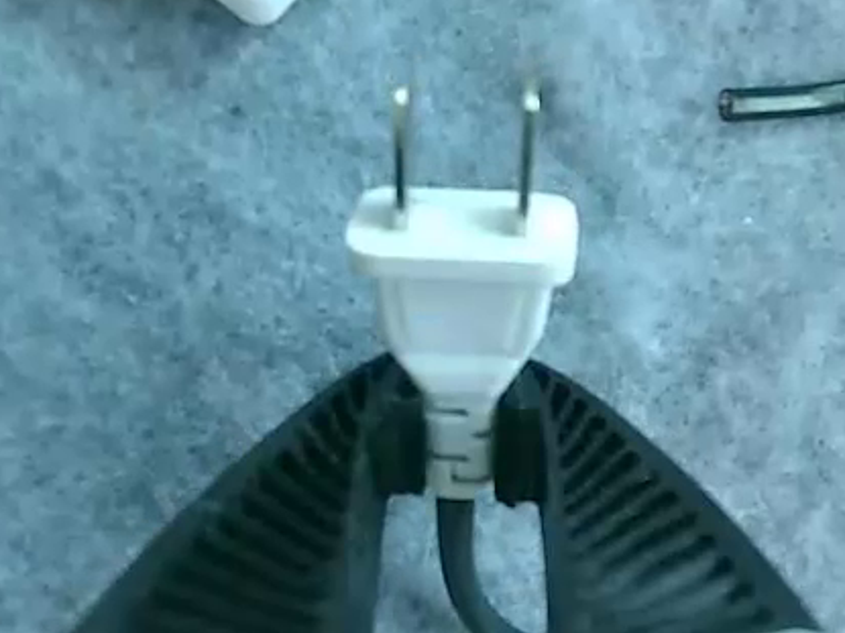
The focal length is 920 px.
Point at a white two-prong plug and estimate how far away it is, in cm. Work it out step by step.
Location: (469, 265)
Edge pixels: (379, 312), (577, 245)
Apparent span = sqrt((577 - 379)^2 + (312 - 245)^2) = 209 px
Physical span: about 2.4 cm
Distance = focal length * physical span / apparent span = 920 * 2.4 / 209 = 10.6 cm
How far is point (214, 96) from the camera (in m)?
0.14
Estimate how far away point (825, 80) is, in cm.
15.4
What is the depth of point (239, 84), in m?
0.14
